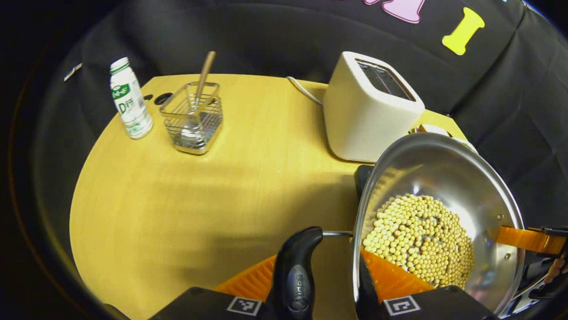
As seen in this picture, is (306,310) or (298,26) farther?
(298,26)

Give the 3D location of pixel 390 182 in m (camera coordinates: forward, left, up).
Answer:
(0.180, -0.112, -0.028)

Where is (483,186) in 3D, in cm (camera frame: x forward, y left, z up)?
(15.1, -26.4, -3.9)

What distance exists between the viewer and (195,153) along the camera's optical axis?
265 millimetres

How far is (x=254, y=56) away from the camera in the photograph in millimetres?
477

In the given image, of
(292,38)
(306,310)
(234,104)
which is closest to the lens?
(306,310)

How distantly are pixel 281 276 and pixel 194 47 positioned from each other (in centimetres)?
60.5

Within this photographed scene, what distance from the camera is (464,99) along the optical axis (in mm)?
476

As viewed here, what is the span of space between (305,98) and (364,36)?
0.971ft

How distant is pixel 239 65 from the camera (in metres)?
0.492

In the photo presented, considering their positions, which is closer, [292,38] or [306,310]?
[306,310]

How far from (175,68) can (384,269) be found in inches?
26.70

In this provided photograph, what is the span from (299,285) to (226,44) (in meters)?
0.583

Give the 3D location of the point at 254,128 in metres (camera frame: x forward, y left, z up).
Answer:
(0.319, 0.050, 0.060)

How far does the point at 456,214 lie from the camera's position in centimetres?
17.2

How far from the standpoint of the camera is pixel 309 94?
0.400 m

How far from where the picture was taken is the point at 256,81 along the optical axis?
1.393 ft

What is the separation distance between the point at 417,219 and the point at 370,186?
121mm

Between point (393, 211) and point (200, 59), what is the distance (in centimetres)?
61.2

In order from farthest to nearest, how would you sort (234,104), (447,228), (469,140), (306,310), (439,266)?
(469,140)
(234,104)
(447,228)
(439,266)
(306,310)

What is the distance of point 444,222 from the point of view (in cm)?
16.5

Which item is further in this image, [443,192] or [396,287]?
[443,192]

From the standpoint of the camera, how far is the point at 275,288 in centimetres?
7.7
